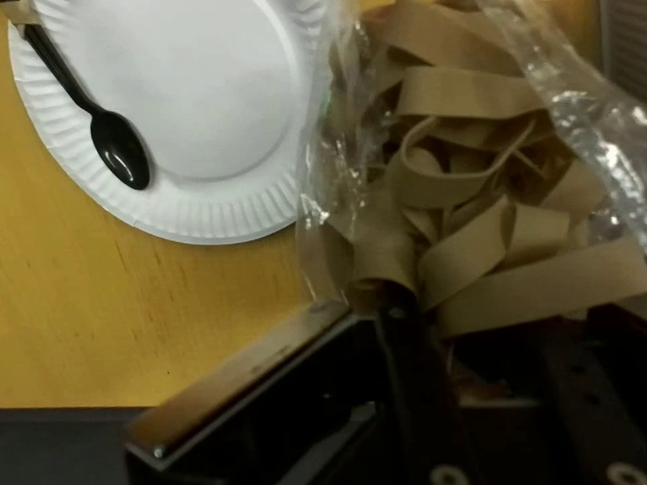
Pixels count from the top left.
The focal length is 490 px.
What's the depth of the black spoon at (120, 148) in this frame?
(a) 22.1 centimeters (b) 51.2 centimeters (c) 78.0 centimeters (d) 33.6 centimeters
(d) 33.6 centimeters
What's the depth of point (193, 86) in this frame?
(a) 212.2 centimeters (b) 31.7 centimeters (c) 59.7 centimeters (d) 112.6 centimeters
(b) 31.7 centimeters
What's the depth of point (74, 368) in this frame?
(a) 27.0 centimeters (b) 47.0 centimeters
(b) 47.0 centimeters
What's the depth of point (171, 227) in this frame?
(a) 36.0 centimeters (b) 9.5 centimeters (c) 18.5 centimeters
(a) 36.0 centimeters
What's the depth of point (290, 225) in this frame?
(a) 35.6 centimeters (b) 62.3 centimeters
(a) 35.6 centimeters
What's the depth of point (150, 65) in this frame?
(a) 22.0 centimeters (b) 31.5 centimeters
(b) 31.5 centimeters
